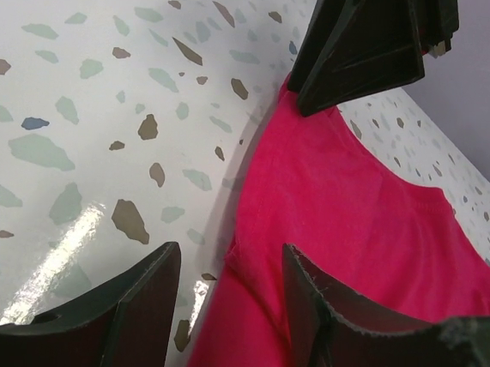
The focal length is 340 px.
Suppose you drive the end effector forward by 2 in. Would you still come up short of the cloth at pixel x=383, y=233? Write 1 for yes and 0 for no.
1
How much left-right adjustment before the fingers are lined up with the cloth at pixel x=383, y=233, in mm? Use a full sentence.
The side offset from the fingertips to the cloth at pixel x=383, y=233 works out to 124 mm to the right.
